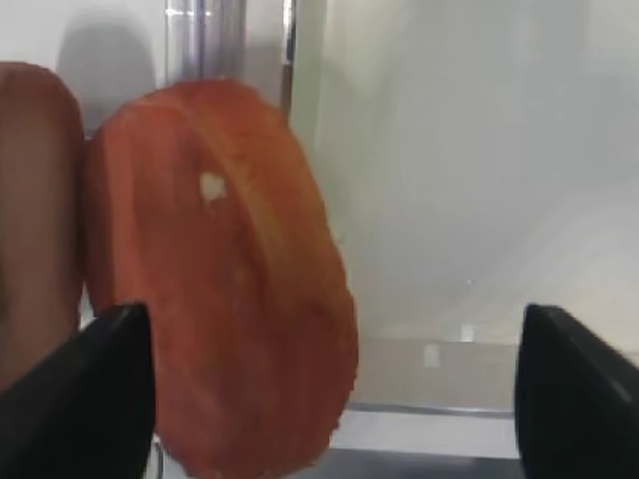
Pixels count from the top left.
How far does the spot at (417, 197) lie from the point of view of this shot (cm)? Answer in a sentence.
The depth is 22.3 centimetres.
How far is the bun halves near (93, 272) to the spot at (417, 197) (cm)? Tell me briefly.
Close to 9.4 centimetres.
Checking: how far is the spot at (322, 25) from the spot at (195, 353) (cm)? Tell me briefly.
9.6 centimetres or so.
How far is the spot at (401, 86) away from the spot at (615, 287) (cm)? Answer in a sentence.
The distance is about 9.3 centimetres.
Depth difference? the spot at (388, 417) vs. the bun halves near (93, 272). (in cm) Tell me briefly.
5.6 centimetres more distance.
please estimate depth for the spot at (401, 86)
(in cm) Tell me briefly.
Approximately 20.9 centimetres.
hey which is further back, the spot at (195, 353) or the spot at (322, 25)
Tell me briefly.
Probably the spot at (322, 25).
